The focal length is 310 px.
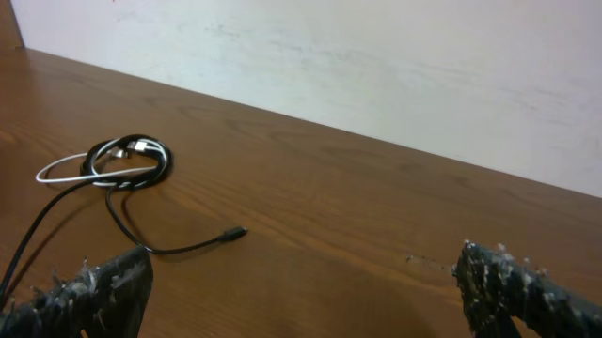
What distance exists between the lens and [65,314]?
0.06 metres

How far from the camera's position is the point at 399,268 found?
330 mm

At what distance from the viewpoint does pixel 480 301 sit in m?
0.08

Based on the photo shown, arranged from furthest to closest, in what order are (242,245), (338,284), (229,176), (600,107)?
(600,107) > (229,176) > (242,245) > (338,284)

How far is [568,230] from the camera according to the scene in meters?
0.43

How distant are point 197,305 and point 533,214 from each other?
489 mm

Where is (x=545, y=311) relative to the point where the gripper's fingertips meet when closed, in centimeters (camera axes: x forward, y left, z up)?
(-3.1, -5.2, 0.5)

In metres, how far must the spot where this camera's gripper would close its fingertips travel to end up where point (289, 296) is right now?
0.21

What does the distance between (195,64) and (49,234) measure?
48.1 cm

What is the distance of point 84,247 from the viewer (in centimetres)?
30.0

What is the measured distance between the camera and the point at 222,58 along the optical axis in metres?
0.65

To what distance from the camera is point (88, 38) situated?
2.470 ft

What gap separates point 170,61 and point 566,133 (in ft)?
2.60

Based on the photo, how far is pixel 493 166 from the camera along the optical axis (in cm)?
56.7

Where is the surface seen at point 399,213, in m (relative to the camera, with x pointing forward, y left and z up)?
(0.416, -0.138, -0.063)

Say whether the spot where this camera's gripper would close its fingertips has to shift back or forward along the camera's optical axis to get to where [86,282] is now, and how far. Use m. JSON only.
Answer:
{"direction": "back", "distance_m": 0.023}

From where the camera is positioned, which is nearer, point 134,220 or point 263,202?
point 134,220

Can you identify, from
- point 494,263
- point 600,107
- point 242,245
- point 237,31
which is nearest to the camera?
point 494,263

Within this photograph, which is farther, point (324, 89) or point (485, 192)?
point (324, 89)

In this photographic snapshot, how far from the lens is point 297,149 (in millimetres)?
536

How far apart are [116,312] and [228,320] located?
0.659 feet

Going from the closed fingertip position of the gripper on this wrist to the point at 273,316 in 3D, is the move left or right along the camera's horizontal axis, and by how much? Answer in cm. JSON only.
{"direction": "left", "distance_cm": 2.1}

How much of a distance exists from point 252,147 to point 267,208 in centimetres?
16.3

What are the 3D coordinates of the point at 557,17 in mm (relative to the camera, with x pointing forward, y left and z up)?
(443, -380, 221)

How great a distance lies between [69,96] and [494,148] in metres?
0.82

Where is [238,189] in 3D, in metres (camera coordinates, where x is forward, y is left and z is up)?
(0.416, 0.081, -0.029)

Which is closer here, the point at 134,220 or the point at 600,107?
the point at 134,220
